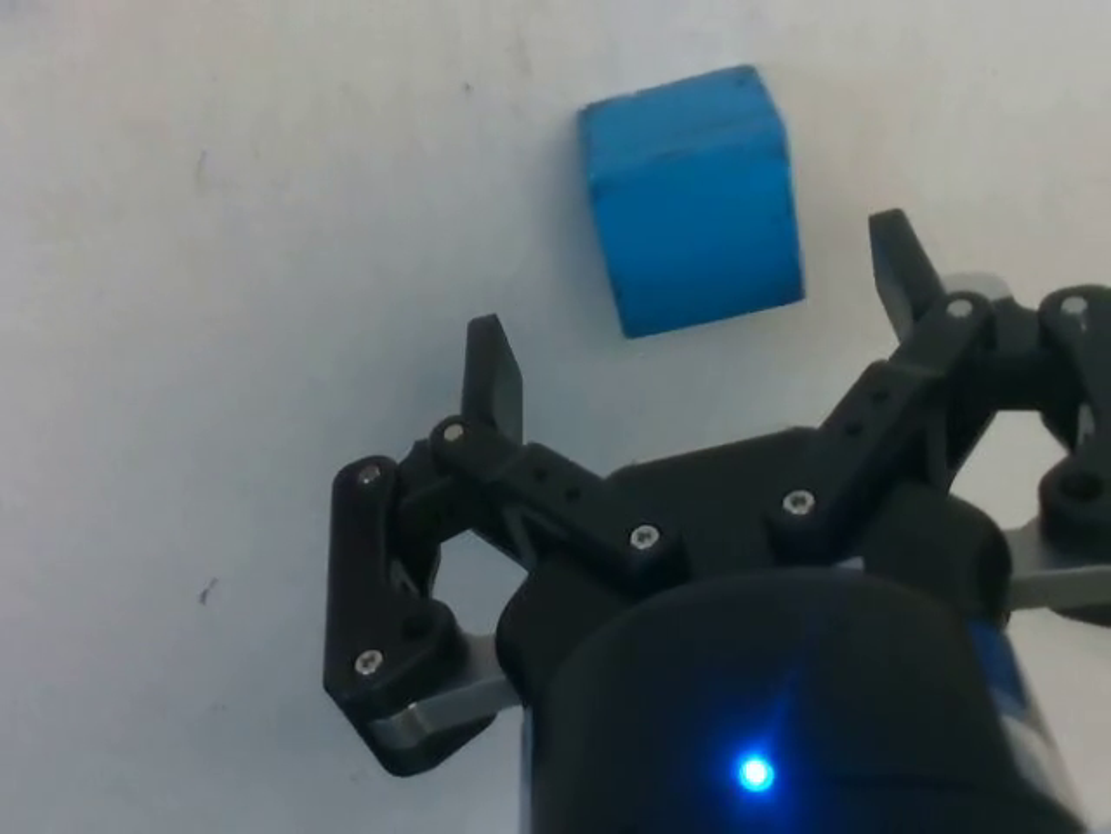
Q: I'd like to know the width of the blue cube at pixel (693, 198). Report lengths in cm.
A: 5
